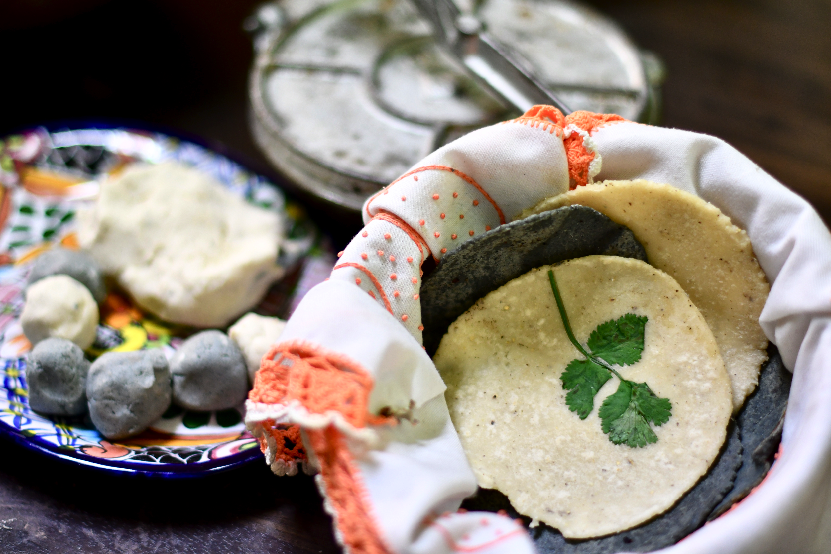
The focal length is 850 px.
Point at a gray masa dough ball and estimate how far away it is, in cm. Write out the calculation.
Pixel: (128, 391)
Endpoints: (97, 428), (161, 351)
Apparent size = sqrt((161 - 97)^2 + (428 - 351)^2) = 100 px
Real size ≈ 4.4 cm
Distance = focal length * real size / apparent size = 850 * 4.4 / 100 = 37.4 cm
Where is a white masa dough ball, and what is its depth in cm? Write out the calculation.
Pixel: (183, 244)
Endpoints: (80, 211), (273, 280)
Apparent size = sqrt((273 - 80)^2 + (280 - 211)^2) = 205 px
Real size ≈ 10.7 cm
Distance = focal length * real size / apparent size = 850 * 10.7 / 205 = 44.4 cm
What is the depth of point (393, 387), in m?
0.30
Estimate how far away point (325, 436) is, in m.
0.29
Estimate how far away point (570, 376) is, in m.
0.33
